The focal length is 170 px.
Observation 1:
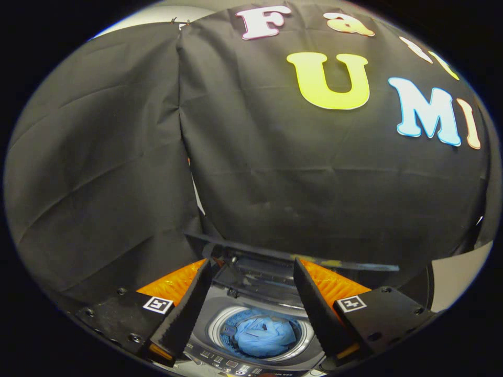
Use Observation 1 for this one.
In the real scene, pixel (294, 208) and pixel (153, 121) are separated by 71.2 centimetres, point to point.
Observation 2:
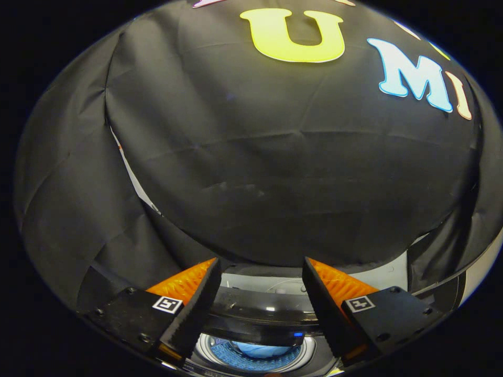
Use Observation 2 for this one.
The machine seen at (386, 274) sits 71.0 centimetres from the camera.
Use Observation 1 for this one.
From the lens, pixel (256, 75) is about 52.9 centimetres away.
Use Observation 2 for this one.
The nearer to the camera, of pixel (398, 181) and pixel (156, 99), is pixel (156, 99).
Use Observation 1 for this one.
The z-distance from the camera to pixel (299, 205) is 71.0 centimetres.
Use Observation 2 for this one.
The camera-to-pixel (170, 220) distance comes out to 67.3 centimetres.
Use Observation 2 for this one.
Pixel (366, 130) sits 42.8 centimetres from the camera.
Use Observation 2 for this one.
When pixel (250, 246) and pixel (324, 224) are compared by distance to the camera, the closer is pixel (324, 224).
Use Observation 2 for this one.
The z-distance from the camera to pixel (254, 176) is 57.2 centimetres.
